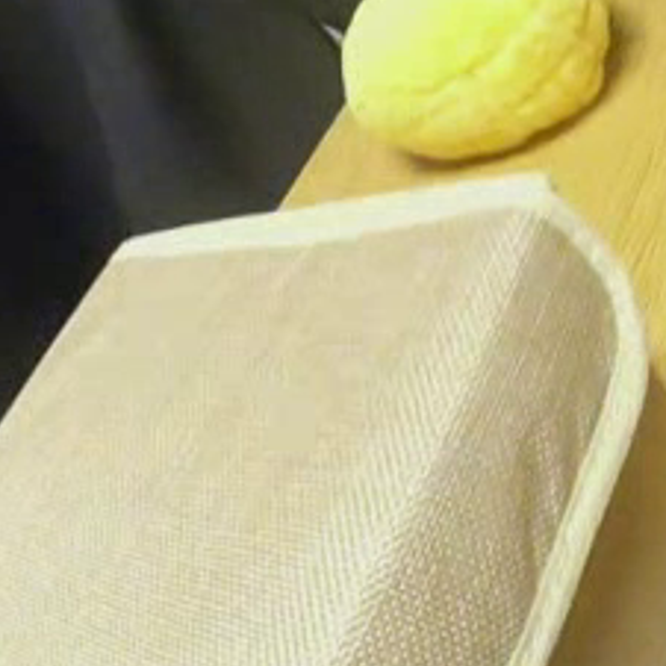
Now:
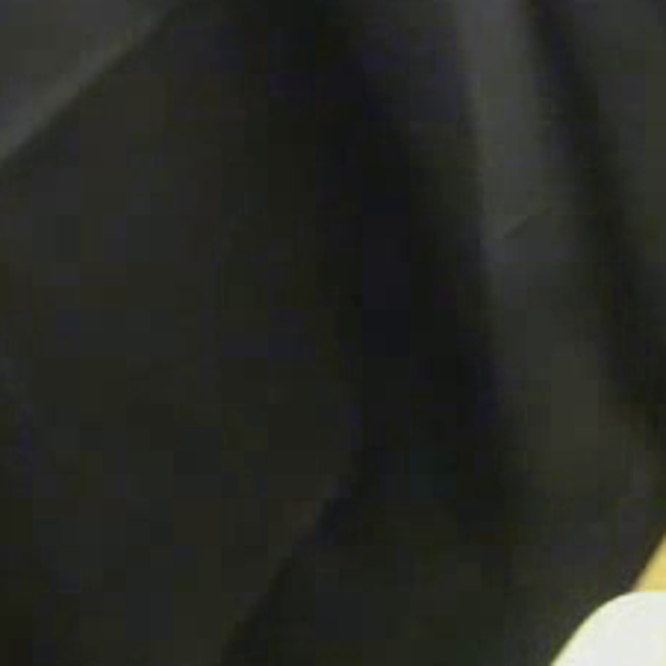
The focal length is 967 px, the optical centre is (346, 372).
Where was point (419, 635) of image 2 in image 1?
hidden
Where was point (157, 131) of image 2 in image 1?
out of view
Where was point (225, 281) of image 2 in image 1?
out of view
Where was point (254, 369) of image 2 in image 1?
out of view
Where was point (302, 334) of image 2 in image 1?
out of view
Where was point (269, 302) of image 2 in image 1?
out of view
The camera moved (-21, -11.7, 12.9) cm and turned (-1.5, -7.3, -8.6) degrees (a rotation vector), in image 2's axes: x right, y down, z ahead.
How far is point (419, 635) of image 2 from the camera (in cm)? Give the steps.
Same point in image 1: hidden, so can't triangulate
Depth by eye ≈ 83.0 cm
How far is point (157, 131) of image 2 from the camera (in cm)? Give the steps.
Same point in image 1: out of view, so can't triangulate
Depth by eye ≈ 63.2 cm
